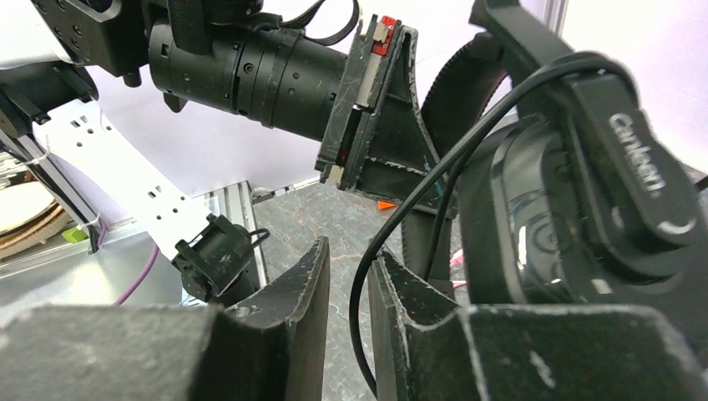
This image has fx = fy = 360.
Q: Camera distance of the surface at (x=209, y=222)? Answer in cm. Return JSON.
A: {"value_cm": 43.0}
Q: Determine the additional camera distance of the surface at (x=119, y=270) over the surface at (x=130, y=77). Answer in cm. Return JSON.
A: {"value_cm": 38.2}
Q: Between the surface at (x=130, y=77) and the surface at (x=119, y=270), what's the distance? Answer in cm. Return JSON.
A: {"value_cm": 50.0}
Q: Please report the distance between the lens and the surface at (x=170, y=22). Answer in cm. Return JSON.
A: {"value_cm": 18.3}
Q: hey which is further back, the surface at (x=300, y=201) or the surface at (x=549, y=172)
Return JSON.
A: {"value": "surface at (x=300, y=201)"}
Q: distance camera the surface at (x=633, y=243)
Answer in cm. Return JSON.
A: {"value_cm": 8.2}
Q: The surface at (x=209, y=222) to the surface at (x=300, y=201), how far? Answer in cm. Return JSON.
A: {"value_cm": 26.2}
